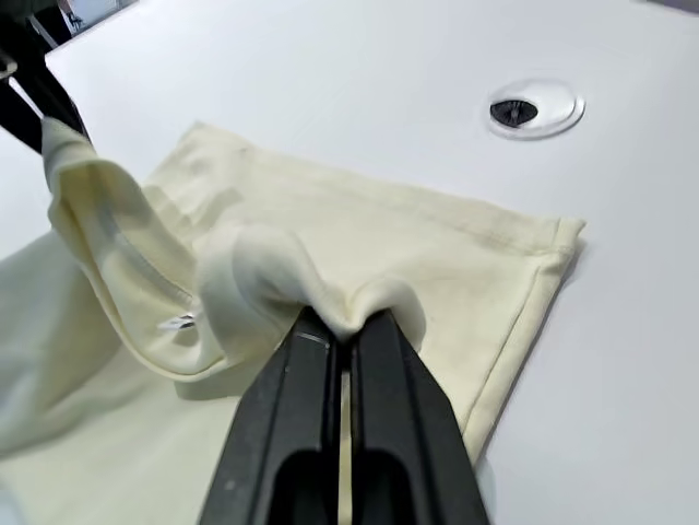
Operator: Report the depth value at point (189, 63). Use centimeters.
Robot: 40.5 centimeters
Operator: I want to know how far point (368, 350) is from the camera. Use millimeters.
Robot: 69 millimeters
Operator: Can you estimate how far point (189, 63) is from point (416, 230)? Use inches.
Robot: 15.6 inches
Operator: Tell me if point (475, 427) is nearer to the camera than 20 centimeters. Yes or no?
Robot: yes
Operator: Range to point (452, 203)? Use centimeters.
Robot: 19.0 centimeters
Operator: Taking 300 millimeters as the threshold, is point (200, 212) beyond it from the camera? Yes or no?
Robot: no
